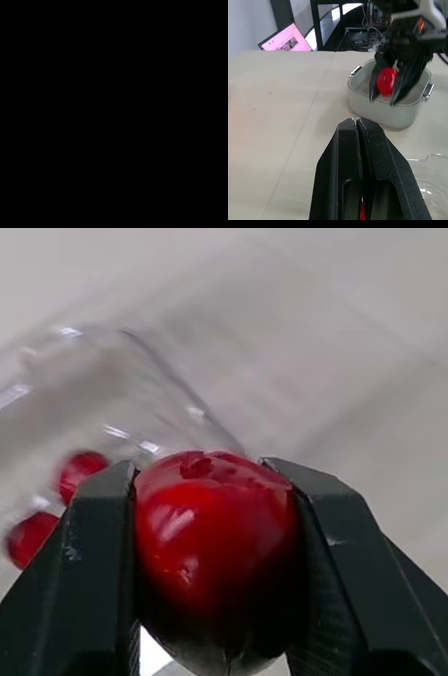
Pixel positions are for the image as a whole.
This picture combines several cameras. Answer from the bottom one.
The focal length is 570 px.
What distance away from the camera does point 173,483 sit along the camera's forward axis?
78 millimetres

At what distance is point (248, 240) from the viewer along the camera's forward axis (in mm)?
376

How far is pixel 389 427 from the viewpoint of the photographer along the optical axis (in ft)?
0.921

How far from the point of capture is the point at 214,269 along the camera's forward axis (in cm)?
36.7

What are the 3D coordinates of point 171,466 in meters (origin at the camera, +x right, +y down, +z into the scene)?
(-0.008, 0.002, 0.085)

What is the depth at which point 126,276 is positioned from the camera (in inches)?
14.85

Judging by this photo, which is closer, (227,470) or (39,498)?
(227,470)

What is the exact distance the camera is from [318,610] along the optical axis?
7.0cm

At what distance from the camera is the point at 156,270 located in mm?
376

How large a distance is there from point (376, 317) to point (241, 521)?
0.274m

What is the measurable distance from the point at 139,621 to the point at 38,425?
0.258 m

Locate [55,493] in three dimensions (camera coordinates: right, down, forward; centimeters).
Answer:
(-8.9, 2.2, 29.0)

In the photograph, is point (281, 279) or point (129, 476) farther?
point (281, 279)

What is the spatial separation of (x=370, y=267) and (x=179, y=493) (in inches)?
11.99

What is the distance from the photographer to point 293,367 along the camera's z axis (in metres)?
0.311

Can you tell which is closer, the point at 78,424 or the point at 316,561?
the point at 316,561
